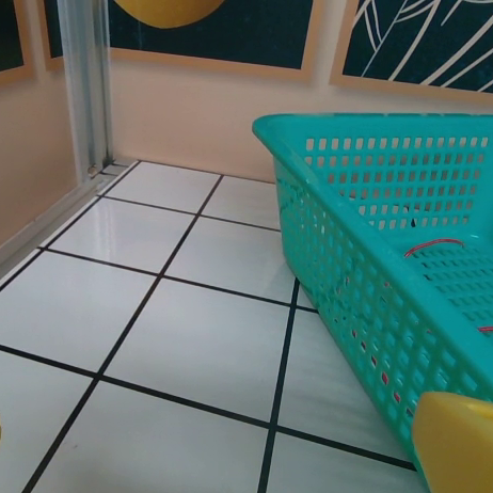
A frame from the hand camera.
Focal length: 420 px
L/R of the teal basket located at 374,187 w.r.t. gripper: right
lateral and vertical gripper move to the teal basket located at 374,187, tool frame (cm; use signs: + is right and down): [14.4, 3.2]
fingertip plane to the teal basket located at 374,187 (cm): 27.6
